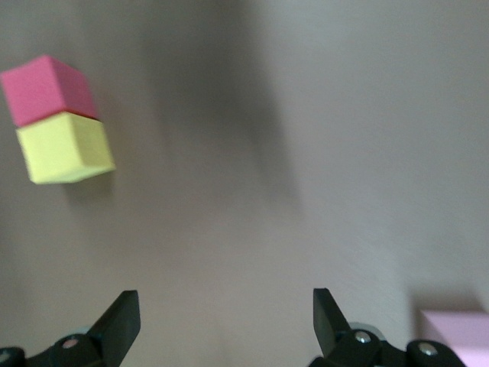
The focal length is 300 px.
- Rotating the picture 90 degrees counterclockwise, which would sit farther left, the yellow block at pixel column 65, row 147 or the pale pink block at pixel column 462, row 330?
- The yellow block
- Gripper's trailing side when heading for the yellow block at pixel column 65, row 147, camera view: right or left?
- Right
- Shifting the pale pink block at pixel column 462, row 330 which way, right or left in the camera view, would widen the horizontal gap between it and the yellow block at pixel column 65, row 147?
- Right
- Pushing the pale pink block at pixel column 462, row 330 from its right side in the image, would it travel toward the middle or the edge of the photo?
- The middle
